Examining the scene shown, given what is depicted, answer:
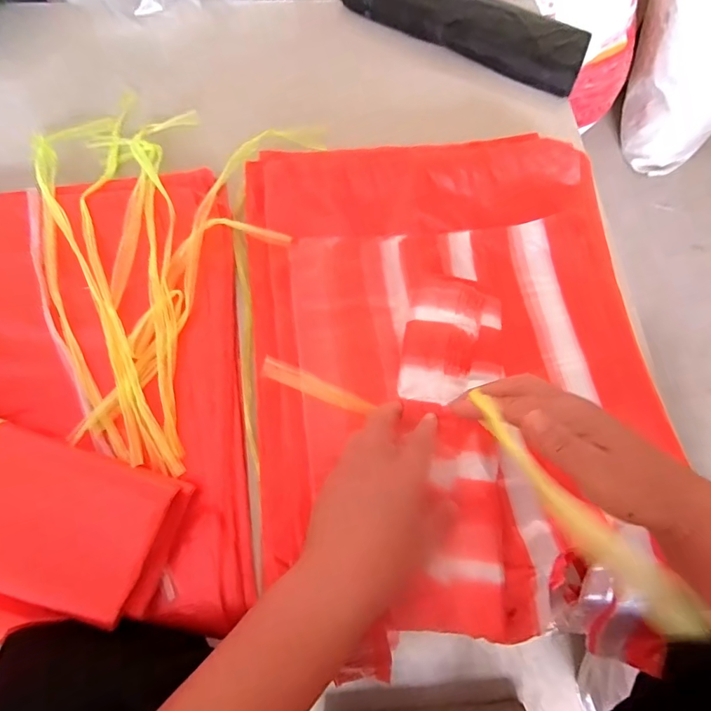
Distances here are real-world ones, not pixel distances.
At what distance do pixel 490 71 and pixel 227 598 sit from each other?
70.8 centimetres

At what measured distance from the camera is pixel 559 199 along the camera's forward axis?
1.571 feet

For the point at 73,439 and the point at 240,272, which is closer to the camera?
the point at 73,439

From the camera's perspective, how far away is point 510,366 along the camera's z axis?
0.421m

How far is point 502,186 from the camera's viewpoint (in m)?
0.485

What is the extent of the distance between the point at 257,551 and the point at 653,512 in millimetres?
310

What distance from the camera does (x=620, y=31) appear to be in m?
0.877

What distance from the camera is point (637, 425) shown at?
416mm

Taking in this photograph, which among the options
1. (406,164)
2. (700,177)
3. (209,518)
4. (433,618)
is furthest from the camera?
(700,177)

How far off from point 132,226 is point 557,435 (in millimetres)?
456

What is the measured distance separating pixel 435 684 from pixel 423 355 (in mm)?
617

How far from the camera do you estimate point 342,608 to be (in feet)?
0.919

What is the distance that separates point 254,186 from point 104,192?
0.576 feet

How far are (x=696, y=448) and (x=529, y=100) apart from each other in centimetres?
75.7

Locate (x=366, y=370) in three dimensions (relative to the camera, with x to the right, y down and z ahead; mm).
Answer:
(11, 15, 427)

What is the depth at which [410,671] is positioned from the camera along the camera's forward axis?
71.7cm

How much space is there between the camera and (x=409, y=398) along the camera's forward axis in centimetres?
39.5

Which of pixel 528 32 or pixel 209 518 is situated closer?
pixel 209 518

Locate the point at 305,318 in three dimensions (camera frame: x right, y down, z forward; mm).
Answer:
(-50, -37, 436)

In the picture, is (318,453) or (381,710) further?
(381,710)

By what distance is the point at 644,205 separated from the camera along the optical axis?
1080 mm

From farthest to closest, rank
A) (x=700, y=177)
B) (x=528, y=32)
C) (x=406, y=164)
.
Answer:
(x=700, y=177) → (x=528, y=32) → (x=406, y=164)

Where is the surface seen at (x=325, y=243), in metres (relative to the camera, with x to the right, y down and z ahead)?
(-0.031, -0.118, 0.462)
